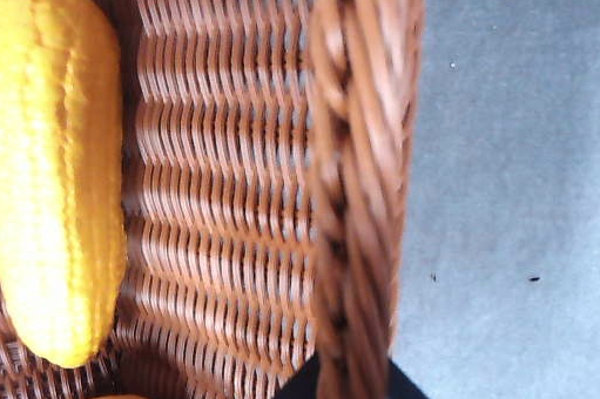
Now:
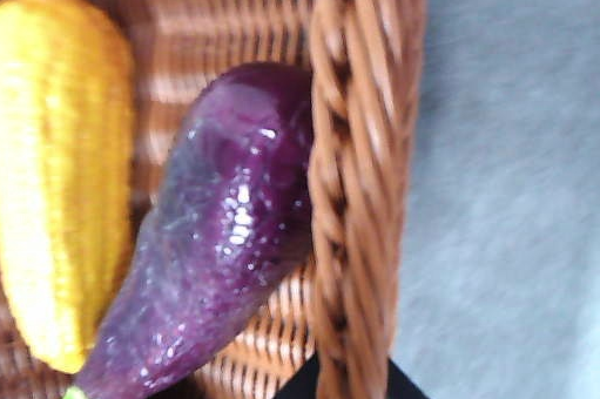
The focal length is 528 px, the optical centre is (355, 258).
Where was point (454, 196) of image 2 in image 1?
hidden
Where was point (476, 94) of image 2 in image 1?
hidden
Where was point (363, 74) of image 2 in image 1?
moved
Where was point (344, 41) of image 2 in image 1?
moved
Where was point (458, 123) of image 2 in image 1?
hidden
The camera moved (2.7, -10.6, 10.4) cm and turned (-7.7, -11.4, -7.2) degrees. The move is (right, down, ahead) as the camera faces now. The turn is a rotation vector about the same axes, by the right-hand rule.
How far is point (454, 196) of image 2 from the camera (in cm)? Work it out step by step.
In image 1: hidden, so can't triangulate
Depth by eye ≈ 16.9 cm
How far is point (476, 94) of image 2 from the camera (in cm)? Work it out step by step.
In image 1: hidden, so can't triangulate
Depth by eye ≈ 15.8 cm
